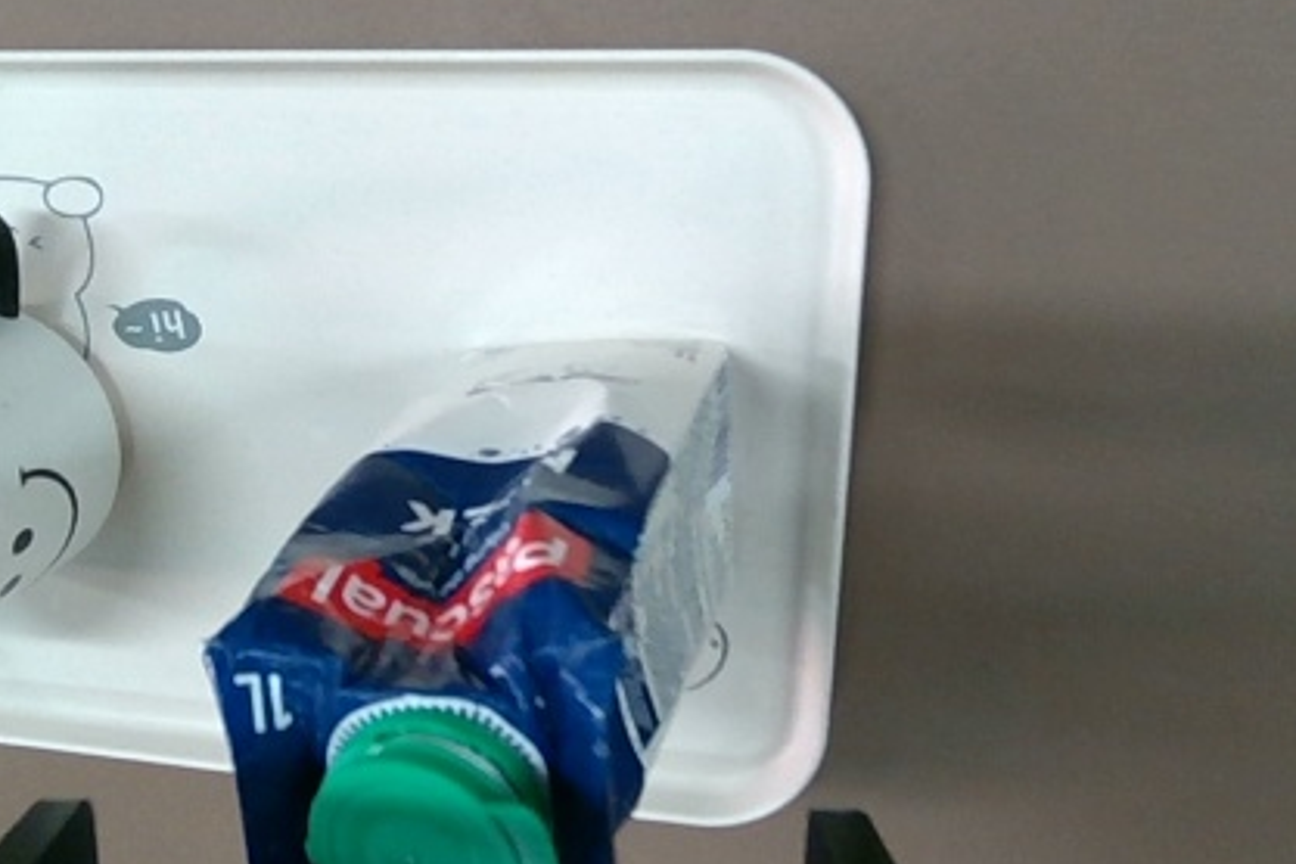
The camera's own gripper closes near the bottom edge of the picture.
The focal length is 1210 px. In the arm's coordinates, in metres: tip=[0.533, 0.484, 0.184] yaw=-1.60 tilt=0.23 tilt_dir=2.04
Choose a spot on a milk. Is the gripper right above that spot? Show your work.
Milk: pixel (473, 713)
Where the gripper would land: (463, 840)
Error right in the picture ≈ 0.004 m
Error up in the picture ≈ 0.024 m
Picture right, in the arm's axes = (cos(yaw), sin(yaw)) = (cos(-1.60), sin(-1.60)) = (-0.029, -1.000)
Picture up, in the arm's axes = (-sin(yaw), cos(yaw)) = (1.000, -0.029)
Move = error right × picture right + error up × picture up = 0.004 × (-0.029, -1.000) + 0.024 × (1.000, -0.029) = (0.024, -0.005) m
Goal = tip + move = (0.533, 0.484) + (0.024, -0.005) = (0.557, 0.479) m
Distance to move = √(0.024² + (-0.005)²) = 0.025 m
Lined up (within 0.02 m)? 0.025 ≥ 0.02, so no
